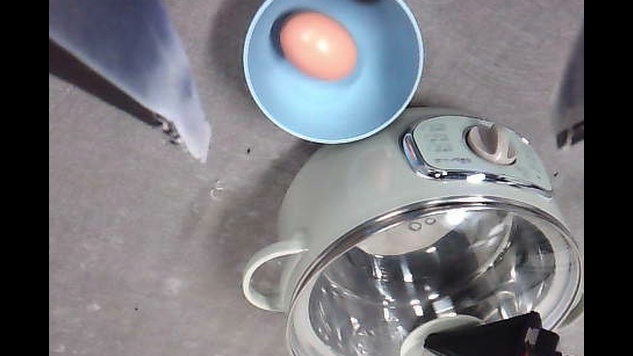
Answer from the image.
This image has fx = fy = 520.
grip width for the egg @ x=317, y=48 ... 0.05 m
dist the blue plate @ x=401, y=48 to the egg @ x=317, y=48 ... 0.06 m
